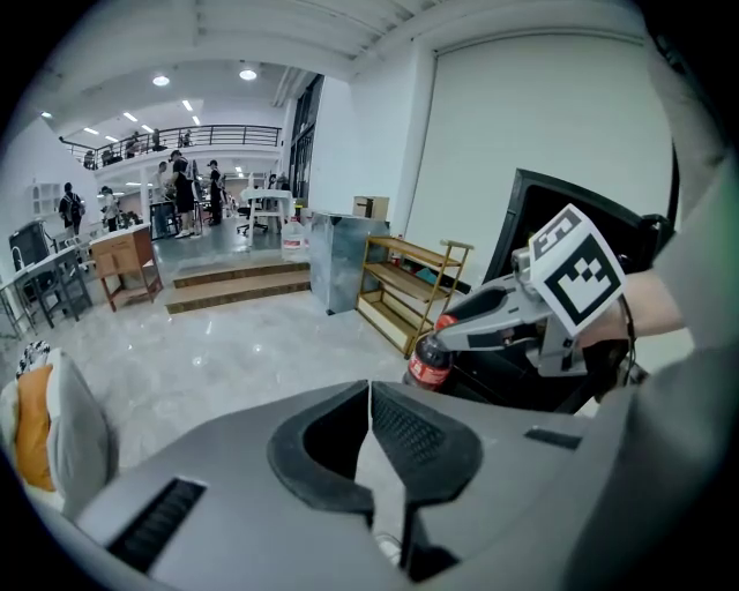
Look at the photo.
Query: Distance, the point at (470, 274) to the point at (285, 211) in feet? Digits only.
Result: 7.8
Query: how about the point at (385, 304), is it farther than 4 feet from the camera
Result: yes
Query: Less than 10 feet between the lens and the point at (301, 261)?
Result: yes
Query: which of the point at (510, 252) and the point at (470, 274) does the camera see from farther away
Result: point at (470, 274)
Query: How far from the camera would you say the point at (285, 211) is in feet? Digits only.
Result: 7.2
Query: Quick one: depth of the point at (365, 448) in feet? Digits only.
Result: 2.1
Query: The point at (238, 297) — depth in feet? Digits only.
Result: 4.8
